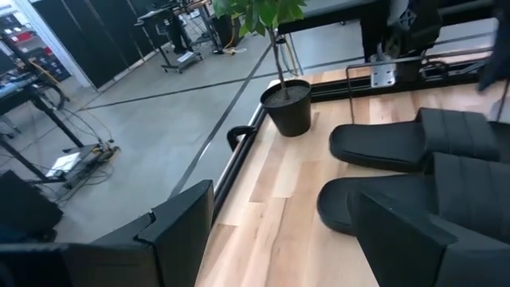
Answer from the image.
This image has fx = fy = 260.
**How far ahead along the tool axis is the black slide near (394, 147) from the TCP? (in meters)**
approximately 0.266 meters

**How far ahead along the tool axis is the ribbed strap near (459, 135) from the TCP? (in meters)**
approximately 0.215 meters

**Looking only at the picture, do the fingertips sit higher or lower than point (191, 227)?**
higher

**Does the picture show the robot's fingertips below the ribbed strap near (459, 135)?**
yes

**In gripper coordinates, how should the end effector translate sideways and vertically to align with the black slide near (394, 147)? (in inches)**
7.7 inches right / 3.1 inches down

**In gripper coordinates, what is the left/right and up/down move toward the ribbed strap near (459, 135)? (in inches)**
9.7 inches right / 1.7 inches down

